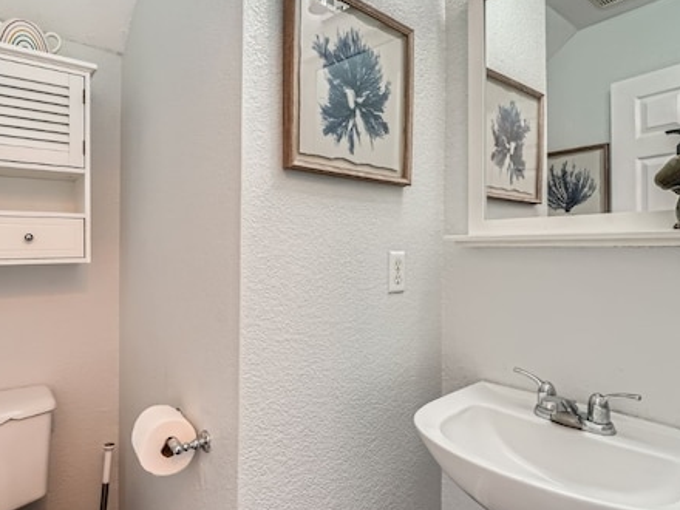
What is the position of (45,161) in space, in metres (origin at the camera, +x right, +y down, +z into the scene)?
(-0.97, -0.31, 1.23)

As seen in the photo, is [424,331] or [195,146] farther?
[424,331]

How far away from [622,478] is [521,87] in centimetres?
104

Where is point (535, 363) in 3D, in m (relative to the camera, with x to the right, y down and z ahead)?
(0.54, 0.31, 1.27)

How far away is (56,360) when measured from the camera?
1444 millimetres

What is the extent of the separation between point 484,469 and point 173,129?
46.1 inches

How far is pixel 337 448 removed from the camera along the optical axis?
1107 millimetres

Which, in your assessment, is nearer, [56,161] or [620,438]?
[620,438]

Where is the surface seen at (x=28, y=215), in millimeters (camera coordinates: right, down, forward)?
(-1000, -128, 1194)

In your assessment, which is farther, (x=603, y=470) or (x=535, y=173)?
(x=535, y=173)

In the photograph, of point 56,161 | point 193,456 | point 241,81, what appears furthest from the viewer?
point 56,161

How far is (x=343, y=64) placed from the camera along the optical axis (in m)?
1.08

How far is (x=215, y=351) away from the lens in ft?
3.23

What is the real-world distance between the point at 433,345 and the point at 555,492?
67cm

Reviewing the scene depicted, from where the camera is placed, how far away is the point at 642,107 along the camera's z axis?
1.14 m

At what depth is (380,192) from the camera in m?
1.23

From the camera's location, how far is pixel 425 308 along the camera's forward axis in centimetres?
138

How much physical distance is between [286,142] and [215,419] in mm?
693

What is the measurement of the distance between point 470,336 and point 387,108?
0.75 m

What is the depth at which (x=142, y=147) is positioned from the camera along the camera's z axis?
1.40 metres

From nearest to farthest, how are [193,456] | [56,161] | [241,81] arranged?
[241,81]
[193,456]
[56,161]

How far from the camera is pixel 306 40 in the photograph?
100 cm

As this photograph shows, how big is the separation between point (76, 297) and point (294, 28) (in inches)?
50.3
